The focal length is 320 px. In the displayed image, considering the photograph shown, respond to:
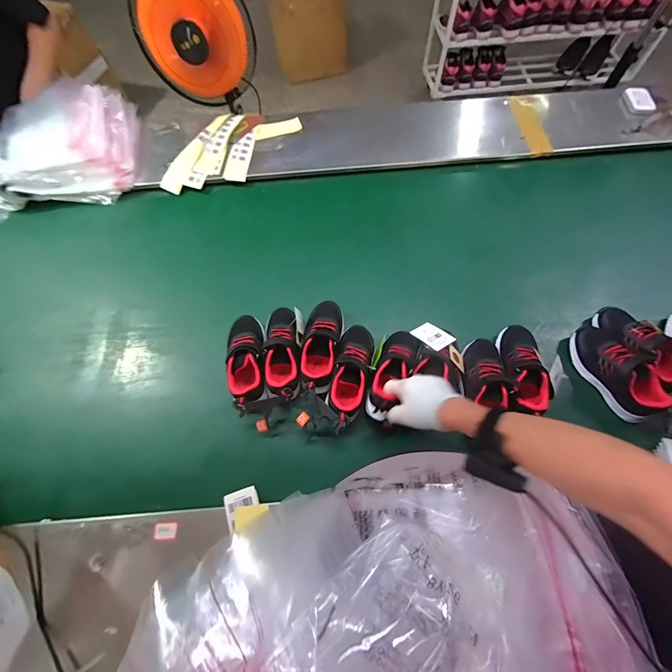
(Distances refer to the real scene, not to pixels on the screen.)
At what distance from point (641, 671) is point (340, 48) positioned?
7.984ft

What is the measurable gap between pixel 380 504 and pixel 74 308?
2.370 ft

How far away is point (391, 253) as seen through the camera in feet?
2.635

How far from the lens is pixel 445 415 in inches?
16.77

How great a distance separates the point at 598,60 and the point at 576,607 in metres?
2.320

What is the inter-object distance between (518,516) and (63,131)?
1.176 meters

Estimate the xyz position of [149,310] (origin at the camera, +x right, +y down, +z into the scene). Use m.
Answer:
(-0.400, -0.055, 0.697)

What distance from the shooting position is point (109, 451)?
22.81 inches

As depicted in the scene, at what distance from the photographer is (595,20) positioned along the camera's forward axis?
1403 millimetres

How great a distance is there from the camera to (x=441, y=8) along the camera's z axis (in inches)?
56.74

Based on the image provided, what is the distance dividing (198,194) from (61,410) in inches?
21.75

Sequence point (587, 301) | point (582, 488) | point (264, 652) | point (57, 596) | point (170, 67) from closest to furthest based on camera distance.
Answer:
point (264, 652), point (582, 488), point (57, 596), point (587, 301), point (170, 67)

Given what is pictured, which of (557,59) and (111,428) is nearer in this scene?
(111,428)

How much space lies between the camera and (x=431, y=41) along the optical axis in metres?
1.632

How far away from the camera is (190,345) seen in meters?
0.671

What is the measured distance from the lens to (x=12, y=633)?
36.6cm

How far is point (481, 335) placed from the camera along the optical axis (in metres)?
0.762

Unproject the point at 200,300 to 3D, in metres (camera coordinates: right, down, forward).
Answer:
(-0.303, -0.078, 0.724)

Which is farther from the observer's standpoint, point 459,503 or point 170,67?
point 170,67

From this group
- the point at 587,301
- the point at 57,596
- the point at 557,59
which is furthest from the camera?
the point at 557,59

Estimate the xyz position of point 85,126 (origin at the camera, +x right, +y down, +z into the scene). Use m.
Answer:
(-0.584, -0.490, 0.759)

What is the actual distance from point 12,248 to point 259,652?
3.148ft

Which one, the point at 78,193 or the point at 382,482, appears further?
the point at 78,193
